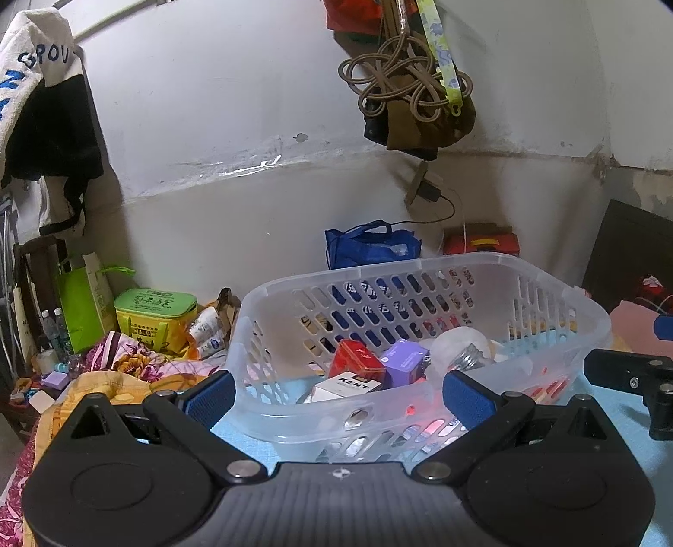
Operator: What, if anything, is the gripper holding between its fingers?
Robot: Nothing; it is empty.
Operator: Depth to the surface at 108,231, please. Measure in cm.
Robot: 89.8 centimetres.
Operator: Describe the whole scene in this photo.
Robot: An open black gripper faces a translucent plastic basket containing a few small boxes and a white round object, set on a light blue surface. Bags, fabric and other household items are piled to the left, with a blue bag and a red item behind the basket. The pale wall is worn, with a coiled rope and other things hanging on it.
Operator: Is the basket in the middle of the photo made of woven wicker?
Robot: No, it's translucent plastic.
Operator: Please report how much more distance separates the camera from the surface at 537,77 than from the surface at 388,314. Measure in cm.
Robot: 45.7 centimetres.
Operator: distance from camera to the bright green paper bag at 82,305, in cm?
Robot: 75.2 centimetres.
